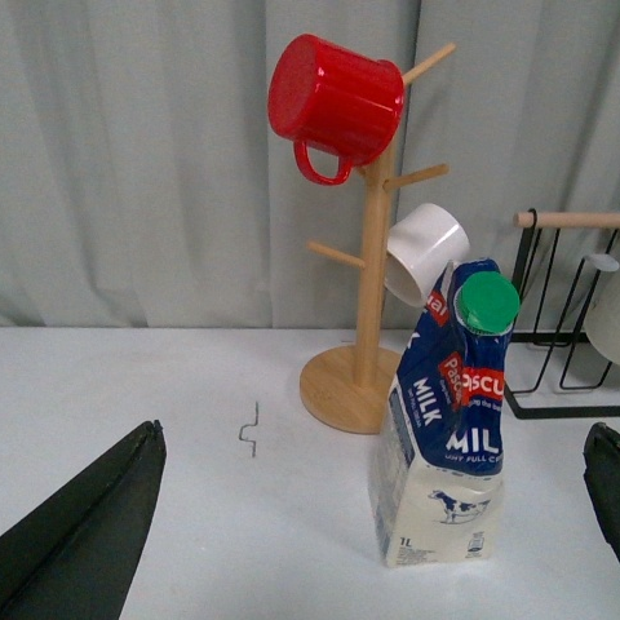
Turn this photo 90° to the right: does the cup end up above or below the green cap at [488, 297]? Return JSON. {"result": "above"}
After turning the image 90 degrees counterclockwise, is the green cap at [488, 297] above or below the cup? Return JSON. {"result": "above"}
